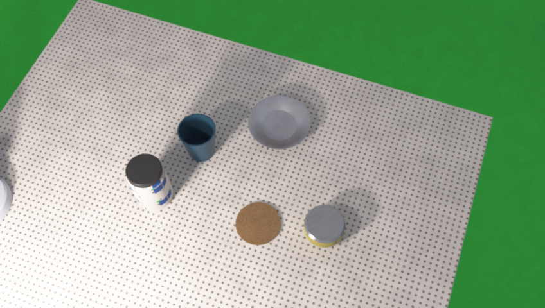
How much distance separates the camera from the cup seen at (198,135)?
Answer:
1.33 meters
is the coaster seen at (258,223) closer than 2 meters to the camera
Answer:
yes
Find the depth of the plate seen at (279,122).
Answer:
1.37 meters
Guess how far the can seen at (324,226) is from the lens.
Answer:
1.22 meters
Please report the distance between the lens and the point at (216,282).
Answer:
1.20 meters
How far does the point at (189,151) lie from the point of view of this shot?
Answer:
1.28 meters
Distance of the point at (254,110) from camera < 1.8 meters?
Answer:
yes
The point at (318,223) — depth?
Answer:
1.22 meters
